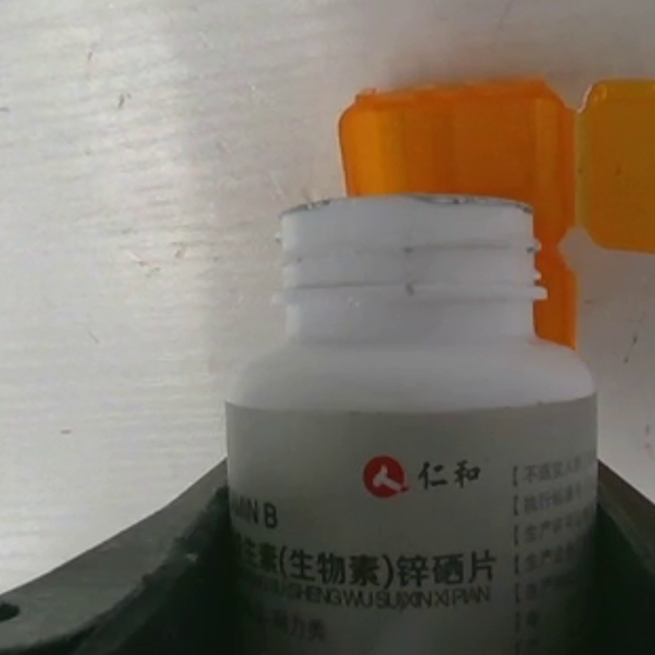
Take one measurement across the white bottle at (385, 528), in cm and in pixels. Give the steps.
Physical span ≈ 4.6 cm
Edge pixels: (233, 530), (595, 527)
Span in pixels = √((595 − 233)² + (530 − 527)²) = 362 px
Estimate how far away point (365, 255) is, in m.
0.097
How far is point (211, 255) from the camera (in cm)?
17.2
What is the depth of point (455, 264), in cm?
9.7
